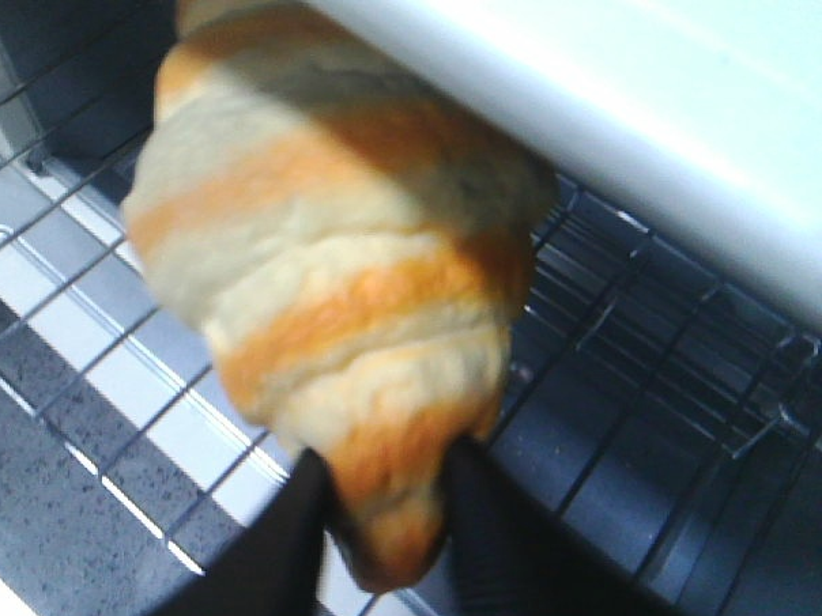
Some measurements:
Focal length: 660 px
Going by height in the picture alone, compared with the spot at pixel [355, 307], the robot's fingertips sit lower.
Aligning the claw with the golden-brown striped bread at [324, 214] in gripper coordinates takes 1 centimeter left and 5 centimeters up.
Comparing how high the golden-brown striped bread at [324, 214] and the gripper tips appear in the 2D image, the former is higher.
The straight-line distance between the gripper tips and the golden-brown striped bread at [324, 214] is 5 centimeters.
